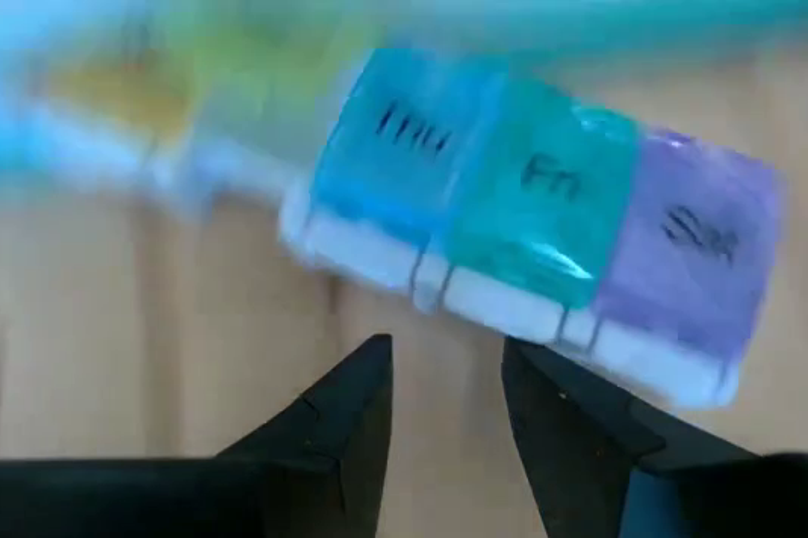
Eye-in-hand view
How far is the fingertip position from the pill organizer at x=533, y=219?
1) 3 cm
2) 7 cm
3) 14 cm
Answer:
1
